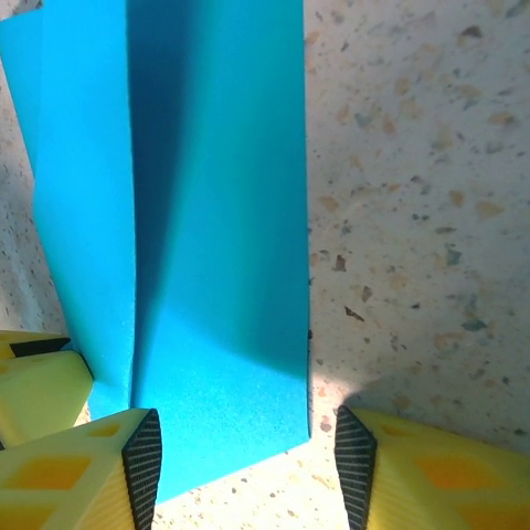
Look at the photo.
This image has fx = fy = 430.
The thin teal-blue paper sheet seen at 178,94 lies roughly 72 mm from the fingertips.
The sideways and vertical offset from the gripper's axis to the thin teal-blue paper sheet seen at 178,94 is 15 mm left and 65 mm up.
